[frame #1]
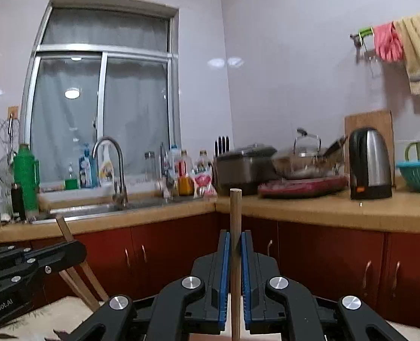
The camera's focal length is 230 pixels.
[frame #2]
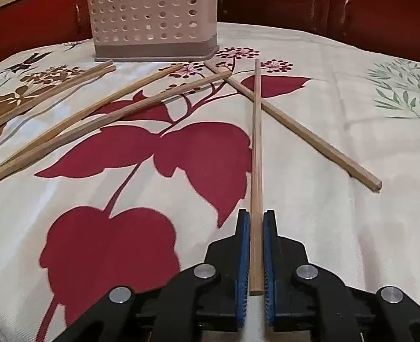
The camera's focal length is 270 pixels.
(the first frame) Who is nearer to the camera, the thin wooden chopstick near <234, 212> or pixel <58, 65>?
thin wooden chopstick near <234, 212>
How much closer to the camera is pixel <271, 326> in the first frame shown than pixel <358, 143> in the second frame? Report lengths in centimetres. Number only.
11.4
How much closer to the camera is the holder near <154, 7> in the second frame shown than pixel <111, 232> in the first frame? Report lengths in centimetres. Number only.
49.2
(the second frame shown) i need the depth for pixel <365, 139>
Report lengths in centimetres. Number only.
17.7
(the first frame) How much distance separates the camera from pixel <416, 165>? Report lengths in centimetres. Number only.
51.5
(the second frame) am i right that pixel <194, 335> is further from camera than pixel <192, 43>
no
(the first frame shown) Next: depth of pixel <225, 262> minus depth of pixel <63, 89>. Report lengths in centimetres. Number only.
-127.2
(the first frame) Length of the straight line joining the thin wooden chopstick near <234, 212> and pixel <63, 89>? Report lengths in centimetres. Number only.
176.1
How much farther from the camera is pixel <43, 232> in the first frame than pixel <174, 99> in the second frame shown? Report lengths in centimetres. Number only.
38.8
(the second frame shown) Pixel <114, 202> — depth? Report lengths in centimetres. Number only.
15.0
